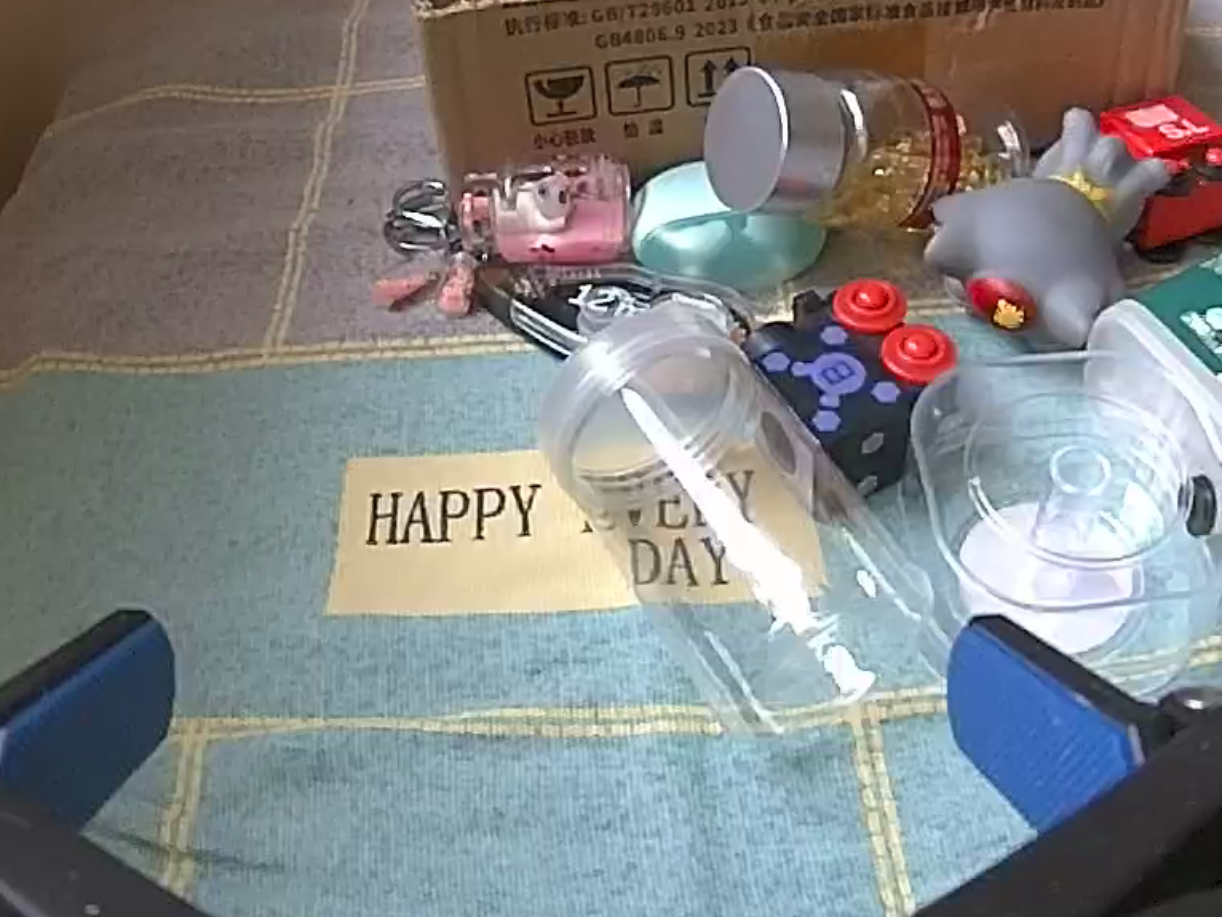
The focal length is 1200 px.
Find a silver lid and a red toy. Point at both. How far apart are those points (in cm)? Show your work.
Silver lid: at (777, 136), depth ≈ 30.2 cm
Red toy: at (1166, 130), depth ≈ 35.0 cm
Gap across the image ≈ 14.2 cm
Depth gap = 35.0 − 30.2 = 4.8 cm
Total distance = √(gap across the image² + depth gap²) = √(14.2² + 4.8²) = 15.0 cm
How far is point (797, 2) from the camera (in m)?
0.339
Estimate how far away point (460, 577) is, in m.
0.287
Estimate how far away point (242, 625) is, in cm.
28.2
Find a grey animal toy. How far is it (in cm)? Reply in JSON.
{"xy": [1034, 245], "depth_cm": 29.7}
